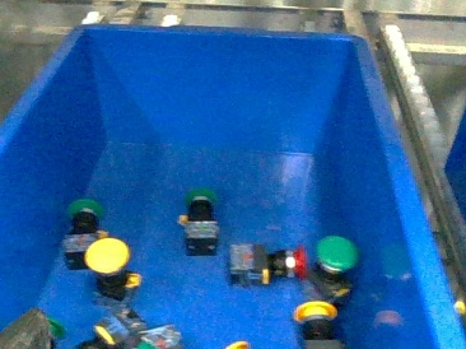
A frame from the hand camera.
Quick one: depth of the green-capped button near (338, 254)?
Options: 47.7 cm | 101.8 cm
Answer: 47.7 cm
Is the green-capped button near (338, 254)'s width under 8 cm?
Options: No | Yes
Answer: Yes
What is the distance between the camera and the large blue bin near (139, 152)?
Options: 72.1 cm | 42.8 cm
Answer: 72.1 cm
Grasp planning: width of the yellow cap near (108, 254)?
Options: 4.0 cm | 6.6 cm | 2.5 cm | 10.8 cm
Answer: 4.0 cm
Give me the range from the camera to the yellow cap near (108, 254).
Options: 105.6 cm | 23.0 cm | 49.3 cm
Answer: 49.3 cm
